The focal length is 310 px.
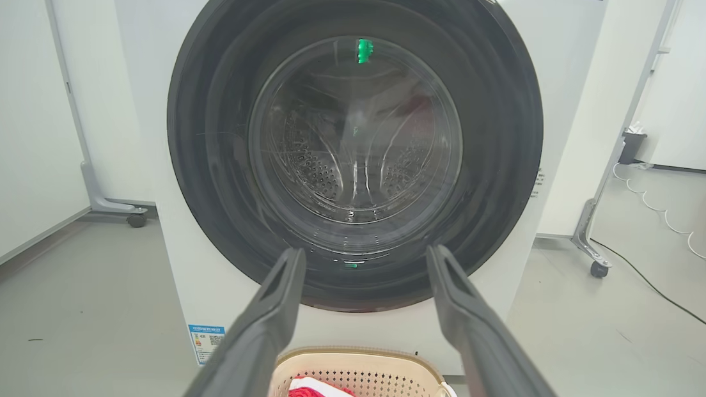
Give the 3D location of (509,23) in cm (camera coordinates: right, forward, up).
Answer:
(15.9, 30.7, 17.7)

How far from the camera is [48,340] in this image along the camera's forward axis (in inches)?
22.46

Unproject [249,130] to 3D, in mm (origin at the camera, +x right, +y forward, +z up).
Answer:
(-132, 403, 88)

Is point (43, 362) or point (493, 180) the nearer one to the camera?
point (493, 180)

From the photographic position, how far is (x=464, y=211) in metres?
0.396

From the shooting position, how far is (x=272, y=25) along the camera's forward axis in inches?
13.10

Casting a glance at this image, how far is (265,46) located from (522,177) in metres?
0.325

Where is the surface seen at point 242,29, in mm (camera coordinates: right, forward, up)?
(-116, 326, 178)

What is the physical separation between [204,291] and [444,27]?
509 millimetres

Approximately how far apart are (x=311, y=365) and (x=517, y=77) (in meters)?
0.508

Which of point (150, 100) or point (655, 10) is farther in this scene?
point (655, 10)

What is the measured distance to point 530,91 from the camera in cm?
31.9

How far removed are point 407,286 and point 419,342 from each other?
0.634 feet

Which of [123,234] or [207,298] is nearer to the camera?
[207,298]

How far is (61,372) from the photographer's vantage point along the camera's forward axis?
522 mm

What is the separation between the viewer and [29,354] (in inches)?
21.18

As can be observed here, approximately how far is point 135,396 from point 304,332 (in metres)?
0.295

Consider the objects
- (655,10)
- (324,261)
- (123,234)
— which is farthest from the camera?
(123,234)

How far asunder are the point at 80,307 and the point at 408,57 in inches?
31.85

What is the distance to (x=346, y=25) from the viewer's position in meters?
0.343

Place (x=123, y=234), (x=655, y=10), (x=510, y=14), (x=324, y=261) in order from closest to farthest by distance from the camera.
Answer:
(x=510, y=14) → (x=324, y=261) → (x=655, y=10) → (x=123, y=234)

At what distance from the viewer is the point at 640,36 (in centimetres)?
64.7

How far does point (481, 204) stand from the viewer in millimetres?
381
